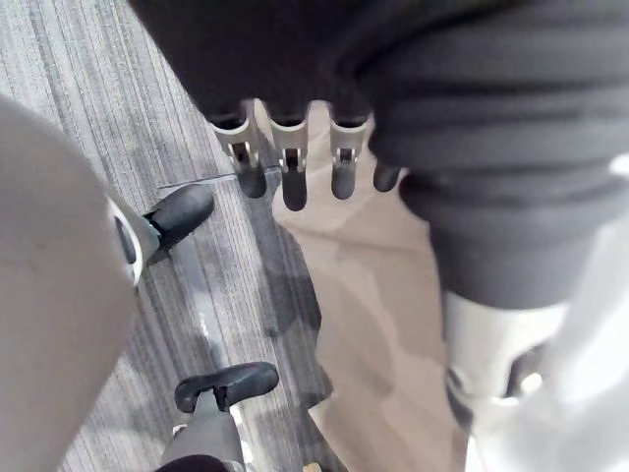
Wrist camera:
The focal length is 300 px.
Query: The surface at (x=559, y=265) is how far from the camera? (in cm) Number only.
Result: 6.0
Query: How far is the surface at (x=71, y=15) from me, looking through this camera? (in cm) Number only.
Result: 48.7
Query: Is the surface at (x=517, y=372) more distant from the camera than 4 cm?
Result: Yes.
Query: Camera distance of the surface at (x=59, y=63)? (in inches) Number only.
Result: 19.4
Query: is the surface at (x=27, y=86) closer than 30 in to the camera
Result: Yes.
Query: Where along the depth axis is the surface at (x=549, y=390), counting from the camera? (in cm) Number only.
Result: 15.5
